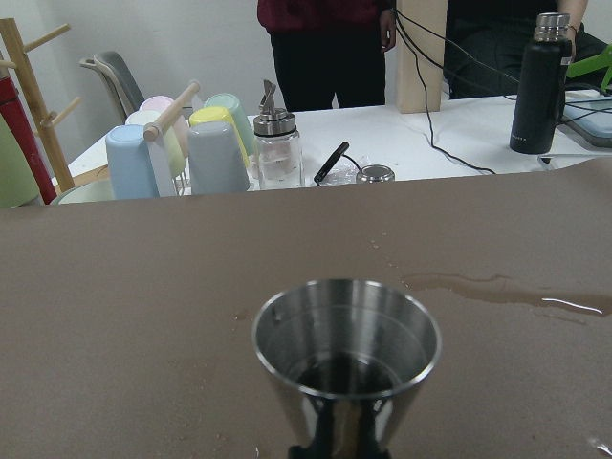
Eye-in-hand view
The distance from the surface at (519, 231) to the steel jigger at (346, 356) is 10.1in.
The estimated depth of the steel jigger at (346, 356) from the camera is 8.1in.
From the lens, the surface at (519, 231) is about 15.3in away.
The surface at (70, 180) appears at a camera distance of 29.9in.
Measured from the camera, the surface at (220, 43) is 84.8in away.
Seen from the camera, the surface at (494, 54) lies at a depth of 47.7in.
